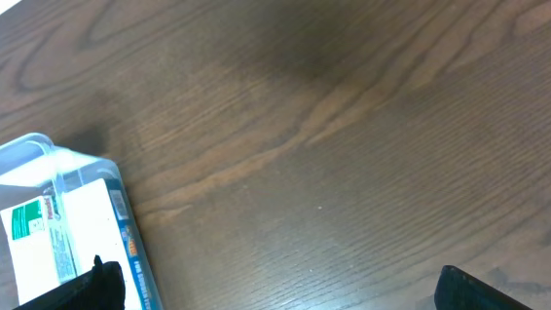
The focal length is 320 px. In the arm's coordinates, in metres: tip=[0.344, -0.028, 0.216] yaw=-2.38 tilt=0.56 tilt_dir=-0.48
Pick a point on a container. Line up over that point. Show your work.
Container: at (30, 169)
Going straight down, the gripper lands at: (324, 231)
Offset right in the picture ≈ -0.301 m
Offset up in the picture ≈ 0.061 m
Picture right, in the arm's axes = (cos(yaw), sin(yaw)) = (cos(-2.38), sin(-2.38)) = (-0.724, -0.690)
Picture up, in the arm's axes = (-sin(yaw), cos(yaw)) = (0.690, -0.724)
Move = offset right × picture right + offset up × picture up = -0.301 × (-0.724, -0.690) + 0.061 × (0.690, -0.724) = (0.260, 0.164) m
Goal = tip + move = (0.344, -0.028) + (0.260, 0.164) = (0.604, 0.136) m
Distance to move = √(0.260² + 0.164²) = 0.307 m
Lined up to begin with (within 0.02 m)? 0.307 ≥ 0.02, so no
